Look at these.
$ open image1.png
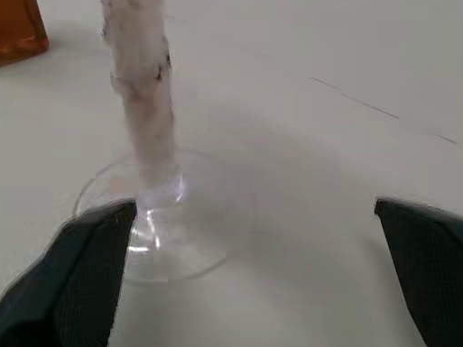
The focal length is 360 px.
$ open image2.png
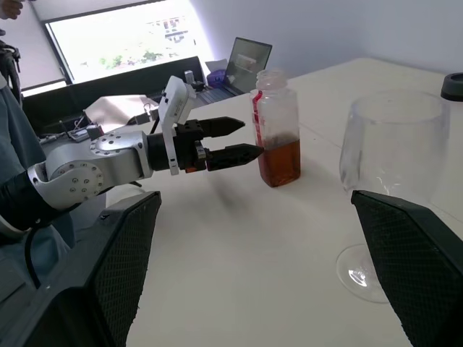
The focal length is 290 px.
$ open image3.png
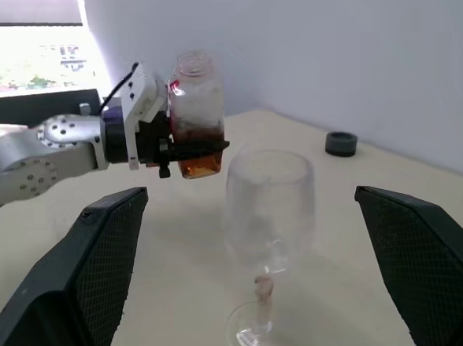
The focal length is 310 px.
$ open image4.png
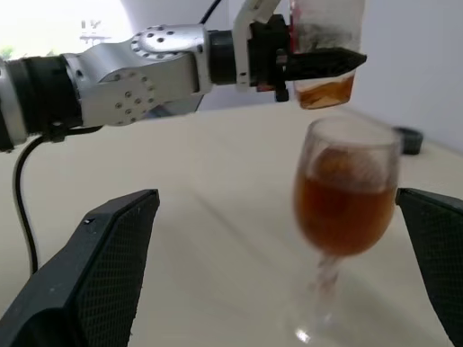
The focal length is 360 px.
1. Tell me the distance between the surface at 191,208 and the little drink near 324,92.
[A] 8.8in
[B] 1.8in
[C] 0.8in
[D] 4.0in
[A] 8.8in
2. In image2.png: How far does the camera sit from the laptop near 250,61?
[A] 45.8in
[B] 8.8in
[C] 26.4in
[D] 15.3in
[A] 45.8in
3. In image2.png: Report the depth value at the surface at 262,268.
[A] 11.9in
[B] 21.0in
[A] 11.9in
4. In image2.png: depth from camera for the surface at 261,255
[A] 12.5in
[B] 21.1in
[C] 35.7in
[A] 12.5in
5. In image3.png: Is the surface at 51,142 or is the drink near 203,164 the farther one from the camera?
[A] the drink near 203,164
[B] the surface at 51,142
[A] the drink near 203,164
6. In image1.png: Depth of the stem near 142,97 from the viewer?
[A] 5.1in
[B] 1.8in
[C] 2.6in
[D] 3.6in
[D] 3.6in
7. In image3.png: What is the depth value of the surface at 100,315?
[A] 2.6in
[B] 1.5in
[A] 2.6in
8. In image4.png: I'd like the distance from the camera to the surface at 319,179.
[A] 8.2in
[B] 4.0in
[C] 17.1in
[A] 8.2in
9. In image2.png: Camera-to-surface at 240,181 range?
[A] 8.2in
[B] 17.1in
[B] 17.1in
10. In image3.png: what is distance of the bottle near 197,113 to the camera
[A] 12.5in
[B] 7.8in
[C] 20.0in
[A] 12.5in
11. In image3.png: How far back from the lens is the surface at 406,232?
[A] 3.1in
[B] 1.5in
[A] 3.1in
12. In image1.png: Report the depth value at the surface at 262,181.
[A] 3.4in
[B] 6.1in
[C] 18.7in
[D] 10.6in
[B] 6.1in
